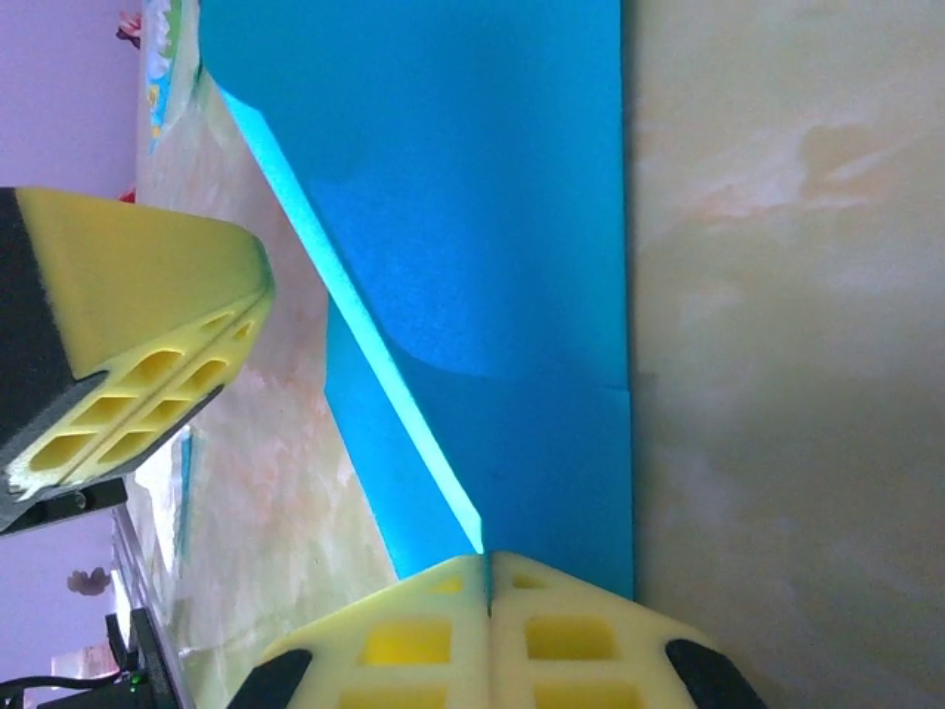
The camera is 70 mm above the work surface.
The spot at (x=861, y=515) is 0 mm above the work surface.
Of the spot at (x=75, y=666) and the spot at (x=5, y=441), the spot at (x=75, y=666) is lower.
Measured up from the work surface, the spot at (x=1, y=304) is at 74 mm.
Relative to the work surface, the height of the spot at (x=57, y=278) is 67 mm.
